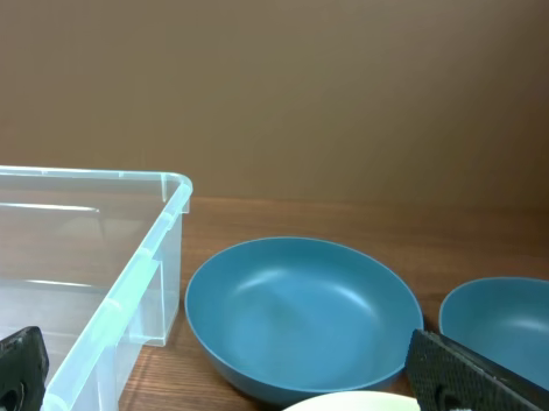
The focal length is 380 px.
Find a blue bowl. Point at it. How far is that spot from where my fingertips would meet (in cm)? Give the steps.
Where the fingertips would meet: at (235, 346), depth ≈ 9.5 cm
Blue bowl: at (303, 313), depth ≈ 37.8 cm
Ahead = object depth − fingertip depth = 37.8 − 9.5 = 28.3 cm
Right of the fingertips ≈ 6.7 cm
Down from the fingertips ≈ 7.1 cm
Straight-line distance = √(ahead² + right² + down²) = √(28.3² + 6.7² + 7.1²) = 29.9 cm
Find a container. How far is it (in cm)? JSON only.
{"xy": [13, 248], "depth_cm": 40.4}
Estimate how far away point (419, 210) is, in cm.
59.8
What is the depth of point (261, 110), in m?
0.57
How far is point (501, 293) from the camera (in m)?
0.35
